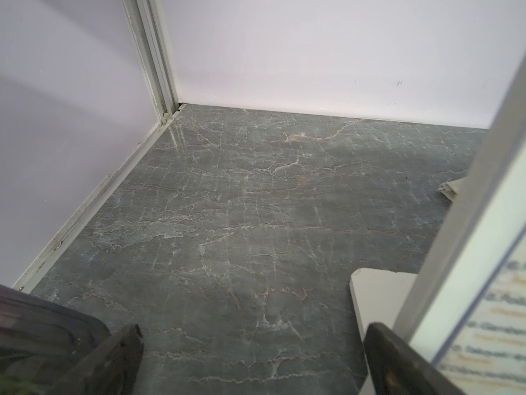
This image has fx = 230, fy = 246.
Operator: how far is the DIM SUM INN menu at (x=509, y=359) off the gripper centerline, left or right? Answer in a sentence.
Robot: The left/right displacement of the DIM SUM INN menu at (x=509, y=359) relative to the tool tip is 9.2 cm to the right.
